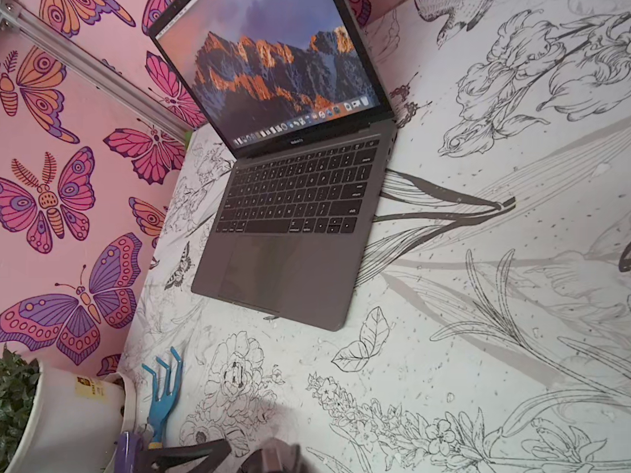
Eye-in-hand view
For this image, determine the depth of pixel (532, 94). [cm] 33.4
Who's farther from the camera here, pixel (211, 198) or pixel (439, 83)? pixel (211, 198)
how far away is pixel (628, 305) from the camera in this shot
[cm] 23.9
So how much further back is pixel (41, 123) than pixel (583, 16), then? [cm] 35.1
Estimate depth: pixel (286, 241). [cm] 45.6
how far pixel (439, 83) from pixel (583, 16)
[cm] 11.2
